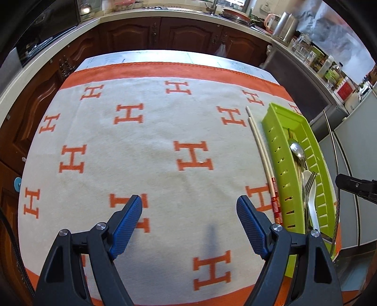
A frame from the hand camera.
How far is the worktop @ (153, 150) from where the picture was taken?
0.185 meters from the camera.
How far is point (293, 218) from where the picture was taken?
0.146 meters from the camera.
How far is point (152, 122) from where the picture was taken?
0.206 meters from the camera.
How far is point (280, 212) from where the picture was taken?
0.168 meters from the camera.
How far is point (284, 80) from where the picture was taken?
0.622 meters from the camera.
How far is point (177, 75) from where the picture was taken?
0.273 meters from the camera.
